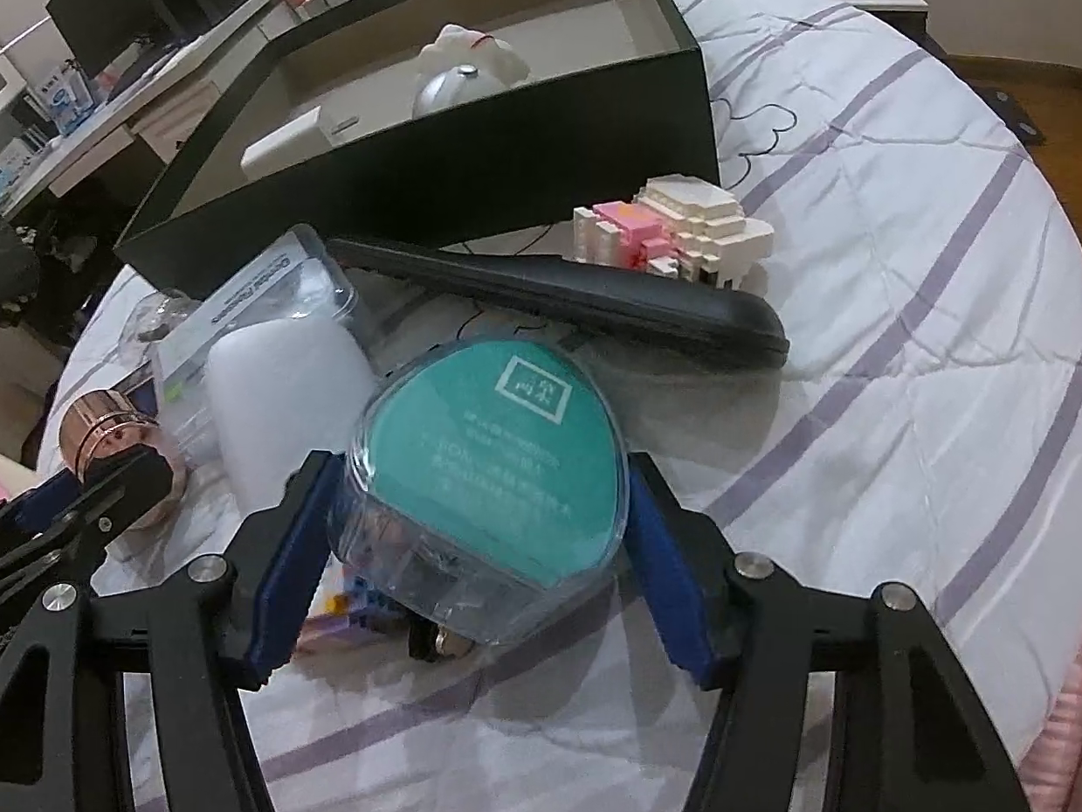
- the teal lid @ (490, 458) - width: 5.1 centimeters
- the remote @ (574, 298) camera range: 11.4 centimeters
